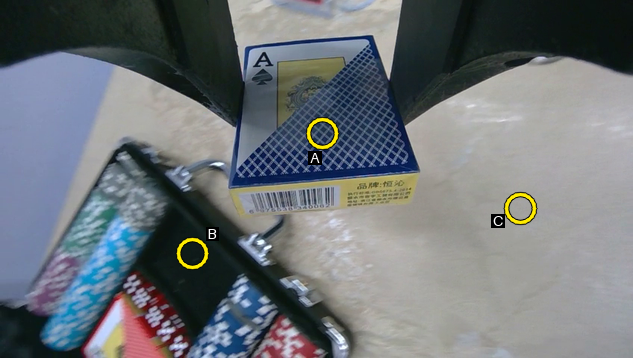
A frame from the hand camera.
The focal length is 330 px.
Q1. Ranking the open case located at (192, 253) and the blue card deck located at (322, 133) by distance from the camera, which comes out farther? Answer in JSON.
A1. {"result": "open case"}

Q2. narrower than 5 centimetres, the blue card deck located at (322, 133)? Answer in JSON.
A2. {"result": false}

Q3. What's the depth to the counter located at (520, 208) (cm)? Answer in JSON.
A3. {"result_cm": 21.1}

